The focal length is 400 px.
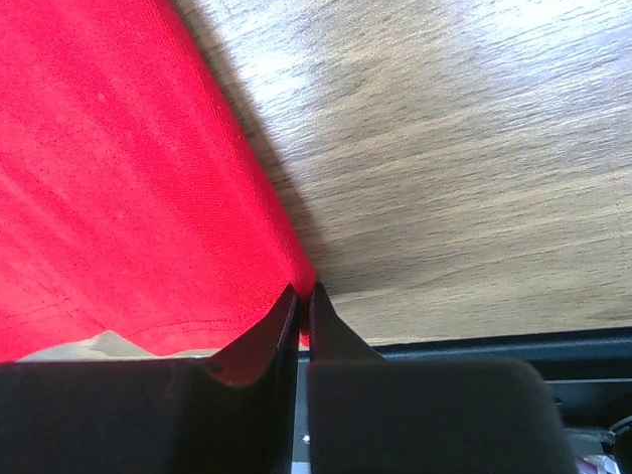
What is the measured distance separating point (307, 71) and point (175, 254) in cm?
8.3

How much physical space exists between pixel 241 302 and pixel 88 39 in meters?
0.098

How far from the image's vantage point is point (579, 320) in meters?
0.137

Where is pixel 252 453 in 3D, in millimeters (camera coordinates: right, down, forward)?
(-10, 34, 61)

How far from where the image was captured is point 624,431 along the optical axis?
0.148 meters

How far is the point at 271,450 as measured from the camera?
7.1 centimetres

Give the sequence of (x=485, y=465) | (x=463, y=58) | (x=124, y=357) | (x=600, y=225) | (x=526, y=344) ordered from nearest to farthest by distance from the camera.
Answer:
(x=485, y=465) → (x=463, y=58) → (x=600, y=225) → (x=526, y=344) → (x=124, y=357)

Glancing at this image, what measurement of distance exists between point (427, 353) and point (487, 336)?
0.026 meters

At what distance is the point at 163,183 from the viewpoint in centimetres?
12.5

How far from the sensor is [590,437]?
0.568ft

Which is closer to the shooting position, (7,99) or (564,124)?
(564,124)

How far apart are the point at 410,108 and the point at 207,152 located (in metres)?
0.057

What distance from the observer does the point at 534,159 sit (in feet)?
0.330

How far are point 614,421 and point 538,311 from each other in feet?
0.200

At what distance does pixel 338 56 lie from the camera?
0.093m

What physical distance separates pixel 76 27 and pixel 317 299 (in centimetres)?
9.8

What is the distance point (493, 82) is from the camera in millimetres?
90

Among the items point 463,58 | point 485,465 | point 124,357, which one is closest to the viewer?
point 485,465

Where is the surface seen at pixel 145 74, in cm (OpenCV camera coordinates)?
(-4.4, -4.2, 10.1)

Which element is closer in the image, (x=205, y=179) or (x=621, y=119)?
(x=621, y=119)

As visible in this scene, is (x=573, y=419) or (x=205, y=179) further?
(x=205, y=179)

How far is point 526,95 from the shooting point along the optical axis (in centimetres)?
9.1

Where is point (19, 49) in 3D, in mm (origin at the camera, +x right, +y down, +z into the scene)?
(-77, -49, 103)
